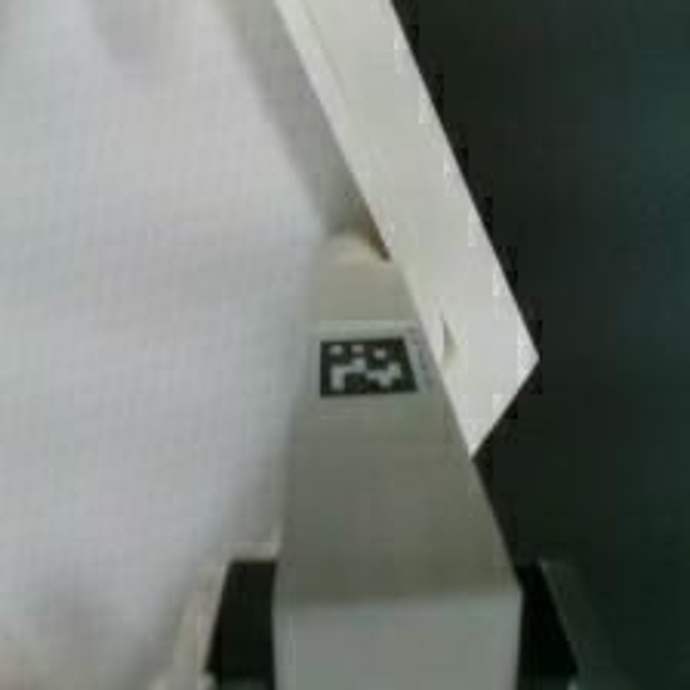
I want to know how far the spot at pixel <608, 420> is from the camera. 0.20 metres
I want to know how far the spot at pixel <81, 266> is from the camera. 0.18 metres
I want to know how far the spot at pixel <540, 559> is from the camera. 0.21 metres
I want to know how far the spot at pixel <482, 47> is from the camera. 0.18 metres
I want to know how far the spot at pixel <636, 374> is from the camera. 0.20 metres
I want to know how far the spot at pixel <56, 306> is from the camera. 0.18 metres
